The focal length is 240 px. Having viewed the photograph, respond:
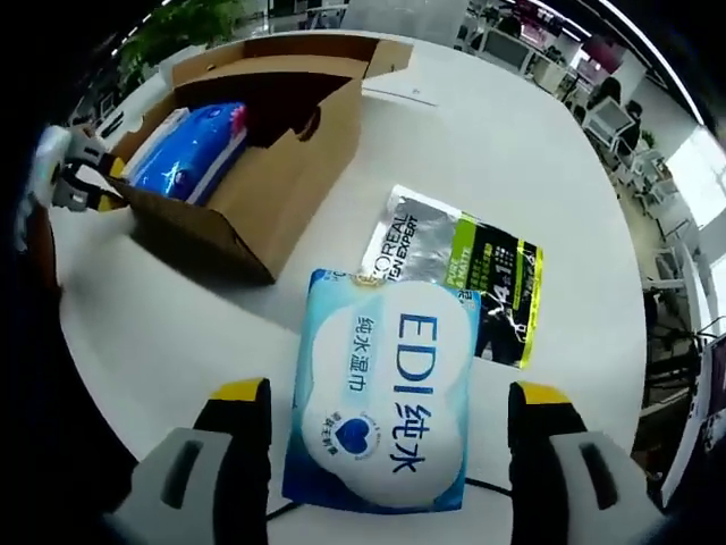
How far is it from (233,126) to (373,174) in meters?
0.161

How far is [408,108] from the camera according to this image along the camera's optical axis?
274 mm

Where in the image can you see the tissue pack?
(187, 148)

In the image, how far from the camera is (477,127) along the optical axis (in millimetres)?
278

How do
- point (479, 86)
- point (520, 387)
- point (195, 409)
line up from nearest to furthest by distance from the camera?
point (520, 387) < point (195, 409) < point (479, 86)

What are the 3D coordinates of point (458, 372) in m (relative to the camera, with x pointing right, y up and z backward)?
(0.037, -0.045, -0.101)

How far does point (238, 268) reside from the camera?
6.64 inches

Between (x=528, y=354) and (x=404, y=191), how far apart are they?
18.1cm

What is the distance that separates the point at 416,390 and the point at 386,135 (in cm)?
25.9

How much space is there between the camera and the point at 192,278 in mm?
161

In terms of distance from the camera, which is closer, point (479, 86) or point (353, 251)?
point (353, 251)

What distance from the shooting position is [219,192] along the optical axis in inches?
7.56

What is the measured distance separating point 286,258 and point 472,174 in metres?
0.210

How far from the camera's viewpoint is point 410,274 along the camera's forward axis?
17.9 cm

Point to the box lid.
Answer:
[306,51]

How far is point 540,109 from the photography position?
1.255 feet

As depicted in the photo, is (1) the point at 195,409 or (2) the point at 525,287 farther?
(2) the point at 525,287

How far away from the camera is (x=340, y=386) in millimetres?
94

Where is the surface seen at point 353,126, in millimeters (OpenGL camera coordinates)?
(-23, 131, -177)
